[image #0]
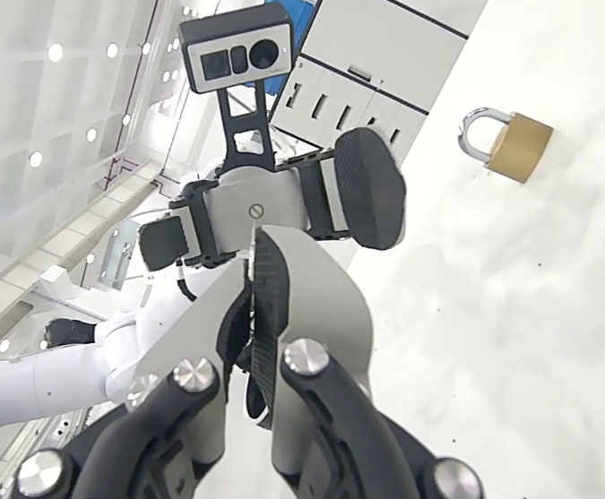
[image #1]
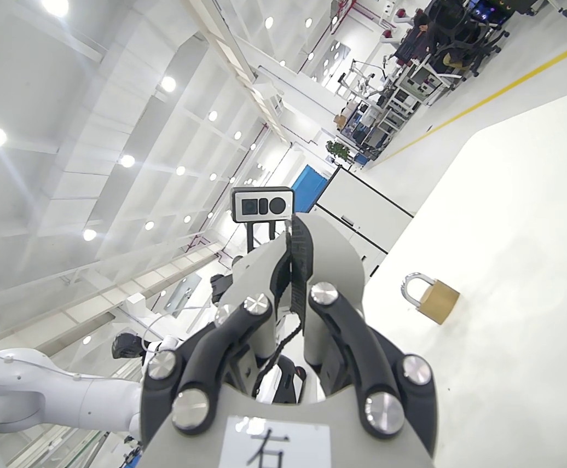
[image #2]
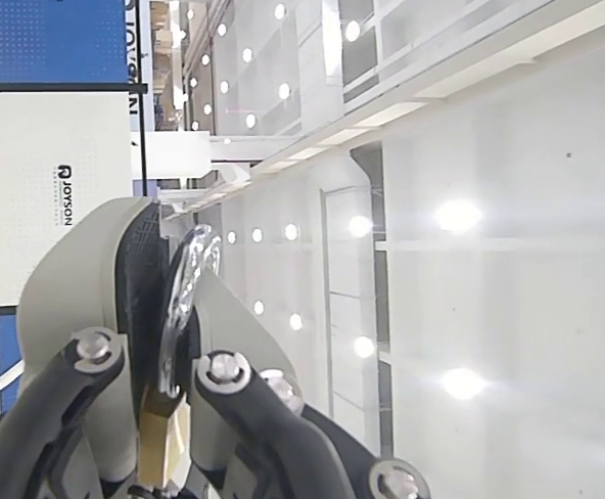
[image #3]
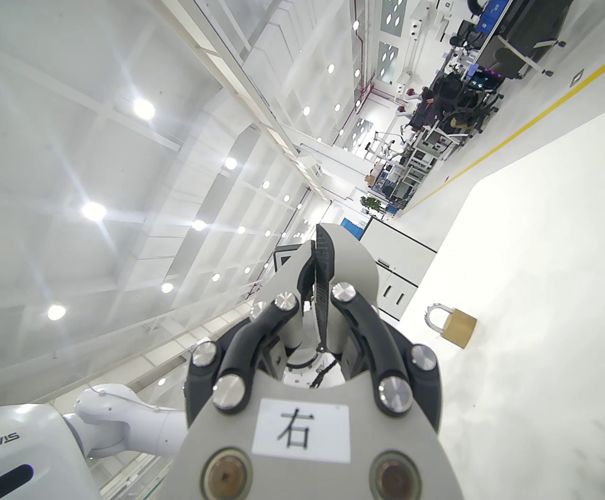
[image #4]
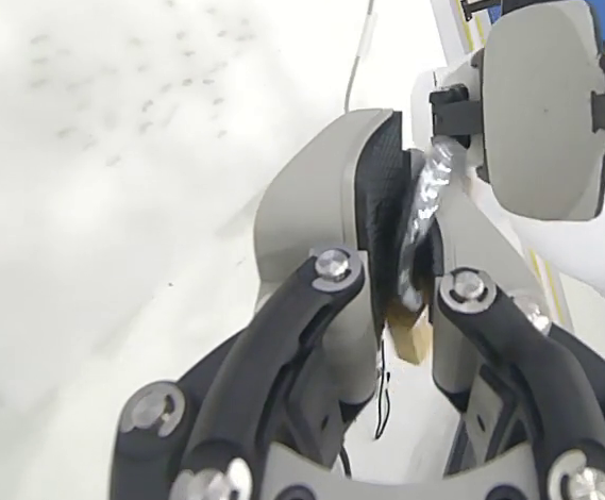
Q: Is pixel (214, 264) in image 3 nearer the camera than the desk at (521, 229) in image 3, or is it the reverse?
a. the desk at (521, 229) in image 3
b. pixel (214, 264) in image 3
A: a. the desk at (521, 229) in image 3
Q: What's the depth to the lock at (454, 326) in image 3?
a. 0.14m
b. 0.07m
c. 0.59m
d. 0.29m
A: d. 0.29m
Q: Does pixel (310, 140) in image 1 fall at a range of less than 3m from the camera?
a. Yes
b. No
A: b. No
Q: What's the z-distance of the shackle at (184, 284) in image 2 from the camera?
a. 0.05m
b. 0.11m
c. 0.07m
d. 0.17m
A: b. 0.11m
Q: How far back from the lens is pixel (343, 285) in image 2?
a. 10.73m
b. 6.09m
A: b. 6.09m
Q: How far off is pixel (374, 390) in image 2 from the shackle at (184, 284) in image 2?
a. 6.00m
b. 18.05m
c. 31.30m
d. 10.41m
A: a. 6.00m
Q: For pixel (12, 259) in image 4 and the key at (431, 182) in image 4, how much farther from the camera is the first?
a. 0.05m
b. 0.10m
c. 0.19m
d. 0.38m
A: b. 0.10m
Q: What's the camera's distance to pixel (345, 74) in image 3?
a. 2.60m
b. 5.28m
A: b. 5.28m
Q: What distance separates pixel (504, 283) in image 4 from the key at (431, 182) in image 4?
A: 0.03m.
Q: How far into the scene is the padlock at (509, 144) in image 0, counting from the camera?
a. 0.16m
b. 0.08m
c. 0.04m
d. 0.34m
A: d. 0.34m
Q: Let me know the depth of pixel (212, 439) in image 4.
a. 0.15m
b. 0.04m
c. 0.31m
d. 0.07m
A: d. 0.07m
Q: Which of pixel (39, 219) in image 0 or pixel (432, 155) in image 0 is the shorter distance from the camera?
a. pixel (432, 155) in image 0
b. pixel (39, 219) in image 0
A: a. pixel (432, 155) in image 0
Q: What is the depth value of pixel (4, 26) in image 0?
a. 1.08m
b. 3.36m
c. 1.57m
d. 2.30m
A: b. 3.36m
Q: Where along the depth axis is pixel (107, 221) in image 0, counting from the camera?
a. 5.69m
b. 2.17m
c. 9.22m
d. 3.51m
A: a. 5.69m
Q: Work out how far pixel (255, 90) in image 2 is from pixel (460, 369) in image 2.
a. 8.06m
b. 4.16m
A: b. 4.16m
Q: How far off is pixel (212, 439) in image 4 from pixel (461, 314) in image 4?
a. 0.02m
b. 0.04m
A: b. 0.04m
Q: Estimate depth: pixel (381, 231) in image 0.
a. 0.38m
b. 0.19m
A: b. 0.19m
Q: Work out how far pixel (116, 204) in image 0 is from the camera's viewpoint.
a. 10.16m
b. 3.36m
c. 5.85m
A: c. 5.85m
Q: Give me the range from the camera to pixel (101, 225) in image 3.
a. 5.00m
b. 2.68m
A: b. 2.68m
